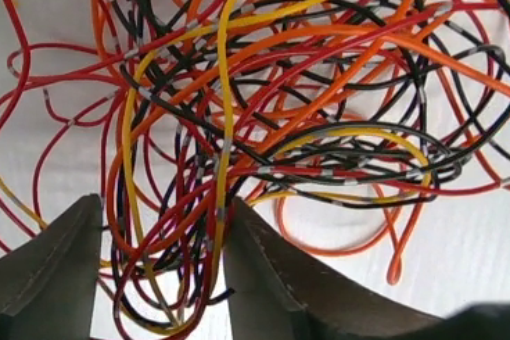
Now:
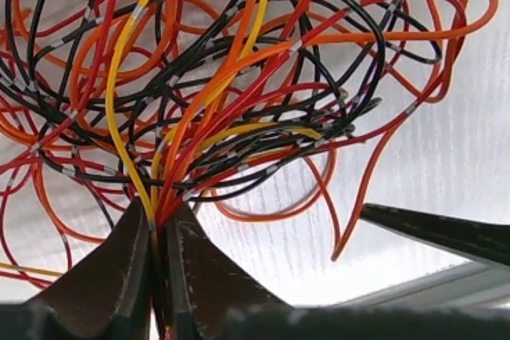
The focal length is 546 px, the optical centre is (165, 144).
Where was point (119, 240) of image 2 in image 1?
on the gripper
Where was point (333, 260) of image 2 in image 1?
hidden
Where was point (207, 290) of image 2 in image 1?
on the gripper
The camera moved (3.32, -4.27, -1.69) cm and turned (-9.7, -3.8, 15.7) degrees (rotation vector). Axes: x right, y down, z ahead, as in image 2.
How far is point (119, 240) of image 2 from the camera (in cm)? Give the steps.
In image 1: it moves with the camera, so can't triangulate
Depth by eye ≈ 10.7 cm
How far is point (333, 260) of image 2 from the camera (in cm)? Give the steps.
In image 1: hidden, so can't triangulate
Depth by eye ≈ 23.4 cm
